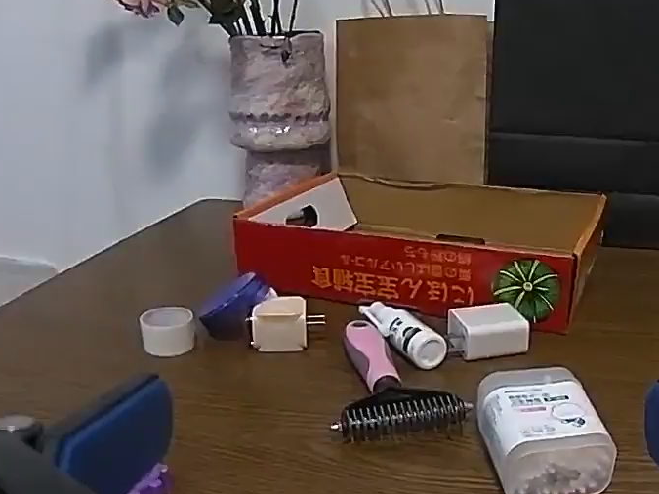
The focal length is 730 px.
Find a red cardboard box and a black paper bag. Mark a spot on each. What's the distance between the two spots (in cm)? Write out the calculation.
Red cardboard box: pixel (341, 237), depth ≈ 63.1 cm
Black paper bag: pixel (596, 52), depth ≈ 78.2 cm
Difference in the image plane ≈ 33.4 cm
Depth difference = 78.2 - 63.1 = 15.1 cm
Straight-line distance = √(difference in the image plane² + depth difference²) = √(33.4² + 15.1²) = 36.7 cm
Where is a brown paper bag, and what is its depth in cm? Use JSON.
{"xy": [411, 74], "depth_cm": 88.3}
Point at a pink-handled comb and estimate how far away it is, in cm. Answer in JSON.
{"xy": [362, 343], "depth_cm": 52.8}
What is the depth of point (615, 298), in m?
0.660
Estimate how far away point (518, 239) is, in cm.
80.9
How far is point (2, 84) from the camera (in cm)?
110.9
